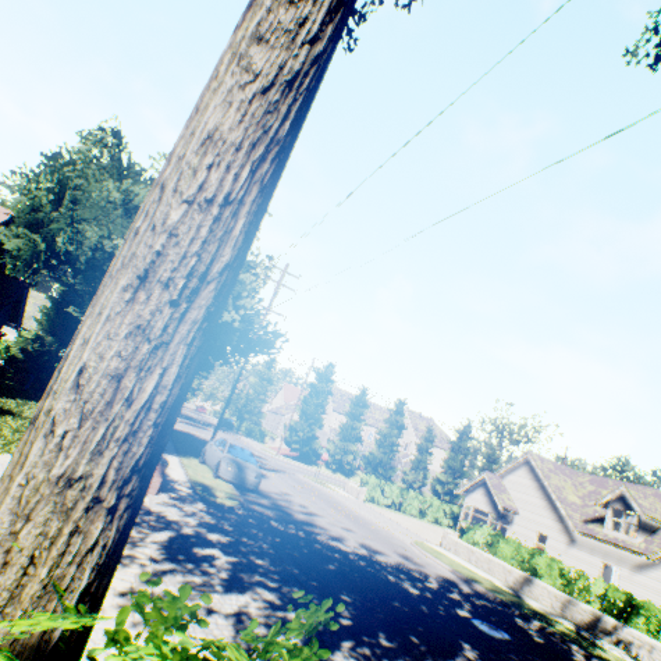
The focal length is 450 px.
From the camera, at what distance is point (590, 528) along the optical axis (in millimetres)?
27085

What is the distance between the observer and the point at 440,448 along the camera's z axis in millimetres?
67002

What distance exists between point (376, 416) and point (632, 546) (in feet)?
176

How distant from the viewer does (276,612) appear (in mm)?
7760

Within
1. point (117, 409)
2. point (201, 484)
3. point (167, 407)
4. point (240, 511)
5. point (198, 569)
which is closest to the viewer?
point (117, 409)

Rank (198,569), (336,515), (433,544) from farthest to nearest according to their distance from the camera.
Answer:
(433,544) → (336,515) → (198,569)

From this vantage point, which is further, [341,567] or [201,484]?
[201,484]

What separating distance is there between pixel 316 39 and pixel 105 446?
7.08ft

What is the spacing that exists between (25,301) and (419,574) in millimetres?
23158

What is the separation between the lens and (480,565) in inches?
825

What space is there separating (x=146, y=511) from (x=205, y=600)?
1088cm

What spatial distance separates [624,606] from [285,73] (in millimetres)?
20499

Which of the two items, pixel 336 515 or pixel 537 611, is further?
pixel 336 515

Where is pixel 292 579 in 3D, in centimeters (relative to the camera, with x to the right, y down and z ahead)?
(-81, 556, 991)

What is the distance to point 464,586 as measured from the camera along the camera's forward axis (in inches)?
629

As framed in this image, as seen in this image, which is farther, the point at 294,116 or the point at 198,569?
the point at 198,569

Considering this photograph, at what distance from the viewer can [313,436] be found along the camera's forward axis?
54.0 m

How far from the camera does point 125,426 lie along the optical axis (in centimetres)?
189

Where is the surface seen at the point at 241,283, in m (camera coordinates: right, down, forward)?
(-4.09, -2.18, 21.10)

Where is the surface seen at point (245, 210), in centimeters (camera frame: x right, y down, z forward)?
(-39, -56, 214)

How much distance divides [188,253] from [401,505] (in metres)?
39.1

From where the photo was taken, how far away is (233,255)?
7.00ft

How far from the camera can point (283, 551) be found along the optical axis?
39.1ft
